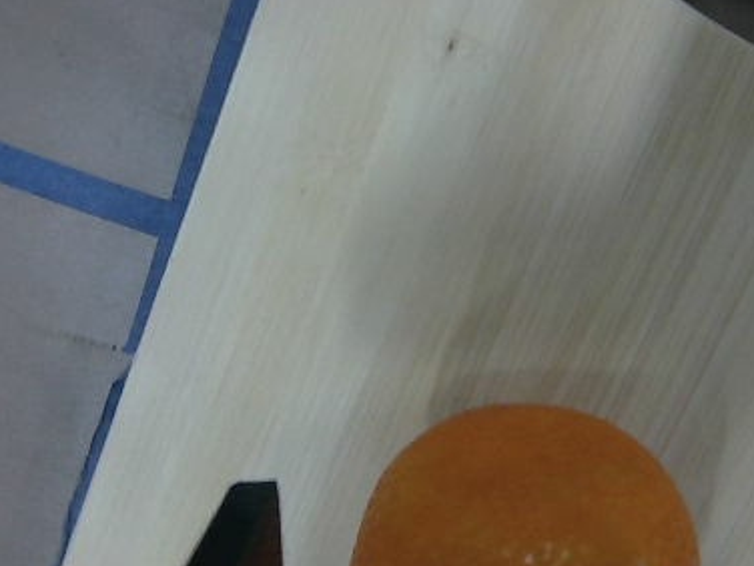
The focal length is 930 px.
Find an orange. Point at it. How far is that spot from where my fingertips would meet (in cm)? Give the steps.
Where the fingertips would meet: at (554, 505), depth ≈ 16.0 cm
Orange: at (524, 528), depth ≈ 16.1 cm
Ahead = object depth - fingertip depth = 16.1 - 16.0 = 0.1 cm
Right of the fingertips ≈ -0.5 cm
Down from the fingertips ≈ 0.5 cm
Distance = √(ahead² + right² + down²) = √(0.1² + (-0.5)² + 0.5²) = 0.7 cm
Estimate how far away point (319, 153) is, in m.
0.193
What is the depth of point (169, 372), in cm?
20.6
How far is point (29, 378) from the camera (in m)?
0.219
